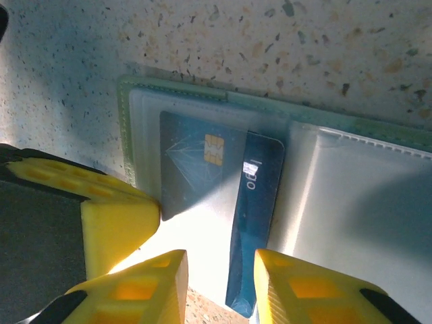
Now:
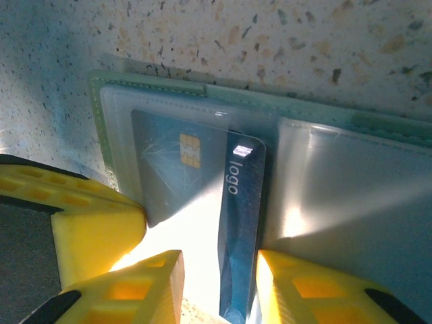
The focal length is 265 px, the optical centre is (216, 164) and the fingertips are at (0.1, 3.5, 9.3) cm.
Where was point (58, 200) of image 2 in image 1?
[84, 190]
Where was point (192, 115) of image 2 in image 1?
[216, 117]
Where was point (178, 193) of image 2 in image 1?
[197, 188]
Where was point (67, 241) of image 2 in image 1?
[93, 227]
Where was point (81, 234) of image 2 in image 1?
[105, 221]
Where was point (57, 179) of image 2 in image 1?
[80, 172]
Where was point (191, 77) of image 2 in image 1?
[214, 83]
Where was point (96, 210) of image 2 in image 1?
[118, 201]
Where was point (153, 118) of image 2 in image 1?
[180, 119]
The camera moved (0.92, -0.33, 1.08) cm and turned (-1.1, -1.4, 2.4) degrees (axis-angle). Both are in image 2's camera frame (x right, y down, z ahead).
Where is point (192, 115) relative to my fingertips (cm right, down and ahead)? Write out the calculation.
Match in image 1: (216, 117)
Lens distortion: small
Corrected for the turn = (216, 117) rotated by (1.1, 1.4, -2.4) degrees = (220, 112)
Parallax in x = 220 - 192 = 28 px
Pixels from centre = 220 - 216 = 4 px
Depth = (focal length × move right - pixels from centre × move ahead) / parallax = (265 × 0.92 - 4 × 1.08) / 28 = (243.8 - 4.32) / 28 = 239.48 / 28 = 8.6 cm
Right of the camera = (x - centre x) × depth / focal length = (192 - 216) × 8.6 / 265 = -0.8 cm
Down from the camera = (y - centre y) × depth / focal length = (115 - 164) × 8.6 / 265 = -1.6 cm
Offset = (right, down, depth) - fingertips = (-0.8, -1.6, 8.6) - (0.1, 3.5, 9.3) = (-0.9, -5.1, -0.7) cm
Between the fingers? no
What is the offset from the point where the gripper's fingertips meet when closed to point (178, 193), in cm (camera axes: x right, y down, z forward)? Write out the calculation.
Match in image 1: (197, 188)
Lens distortion: small
Corrected for the turn = (197, 188) rotated by (1.1, 1.4, -2.4) degrees = (204, 183)
Parallax in x = 204 - 178 = 26 px
Pixels from centre = 204 - 216 = -12 px
Depth = (focal length × move right - pixels from centre × move ahead) / parallax = (265 × 0.92 - (-12) × 1.08) / 26 = (243.8 - (-12.96)) / 26 = 256.76 / 26 = 9.9 cm
Right of the camera = (x - centre x) × depth / focal length = (178 - 216) × 9.9 / 265 = -1.4 cm
Down from the camera = (y - centre y) × depth / focal length = (193 - 164) × 9.9 / 265 = 1.1 cm
Offset = (right, down, depth) - fingertips = (-1.4, 1.1, 9.9) - (0.1, 3.5, 9.3) = (-1.5, -2.4, 0.6) cm
Between the fingers? no
